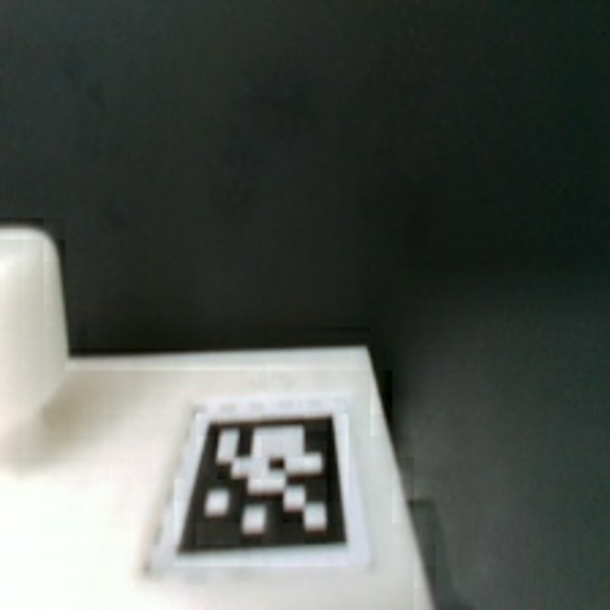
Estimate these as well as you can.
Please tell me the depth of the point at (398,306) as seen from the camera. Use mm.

101 mm

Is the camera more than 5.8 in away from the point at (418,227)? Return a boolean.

false

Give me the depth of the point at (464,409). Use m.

0.105 m

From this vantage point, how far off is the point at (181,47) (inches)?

3.6 in

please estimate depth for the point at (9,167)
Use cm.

9.5 cm

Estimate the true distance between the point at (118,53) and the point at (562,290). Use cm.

10.3 cm

